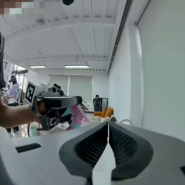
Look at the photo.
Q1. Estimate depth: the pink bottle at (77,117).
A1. 0.238 m

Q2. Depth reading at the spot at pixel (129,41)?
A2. 0.886 m

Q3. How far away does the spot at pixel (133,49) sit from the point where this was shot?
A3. 0.862 m

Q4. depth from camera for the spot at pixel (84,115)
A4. 0.236 m

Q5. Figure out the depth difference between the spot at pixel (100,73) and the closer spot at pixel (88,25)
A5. 2.956 m

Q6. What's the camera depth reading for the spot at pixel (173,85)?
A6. 0.368 m

